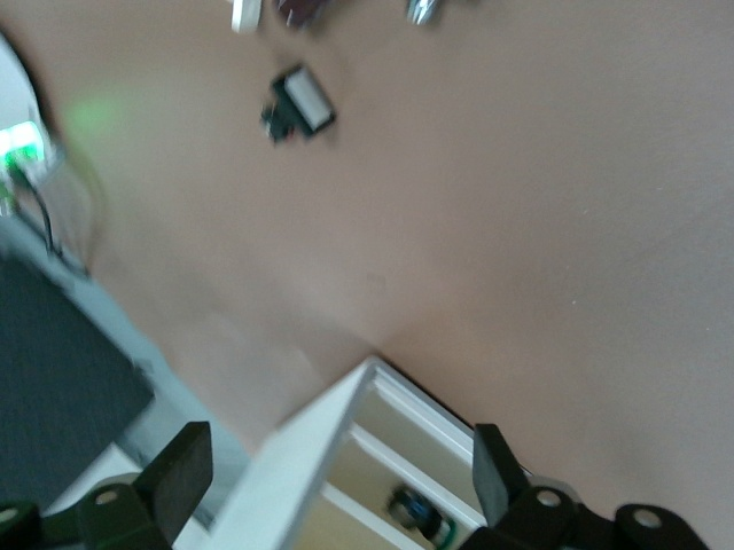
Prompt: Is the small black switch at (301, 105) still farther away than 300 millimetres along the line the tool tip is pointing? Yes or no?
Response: no

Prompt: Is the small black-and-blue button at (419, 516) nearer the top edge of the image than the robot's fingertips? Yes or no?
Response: no

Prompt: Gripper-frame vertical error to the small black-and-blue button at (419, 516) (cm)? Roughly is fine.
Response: 23 centimetres down

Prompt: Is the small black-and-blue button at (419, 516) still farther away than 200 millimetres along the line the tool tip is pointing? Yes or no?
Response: yes

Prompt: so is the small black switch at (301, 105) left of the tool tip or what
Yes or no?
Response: yes

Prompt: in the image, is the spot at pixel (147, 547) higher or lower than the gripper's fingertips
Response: lower

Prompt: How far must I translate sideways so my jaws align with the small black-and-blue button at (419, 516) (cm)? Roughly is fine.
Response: 6 centimetres to the right

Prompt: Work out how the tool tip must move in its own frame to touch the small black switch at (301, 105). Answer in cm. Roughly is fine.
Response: 4 centimetres to the left, then 18 centimetres up, then 19 centimetres forward

